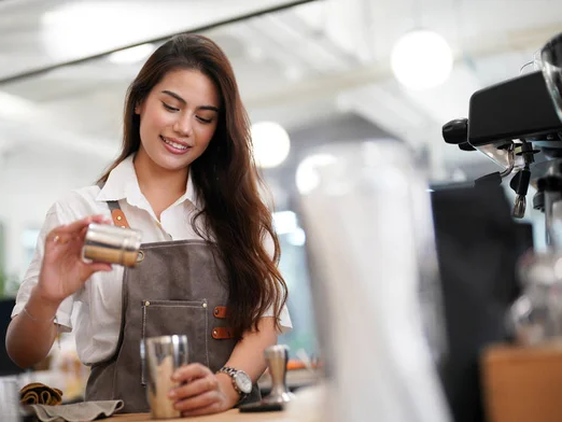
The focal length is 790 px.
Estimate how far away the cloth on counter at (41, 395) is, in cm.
154.4
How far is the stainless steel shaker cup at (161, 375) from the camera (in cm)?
125.8
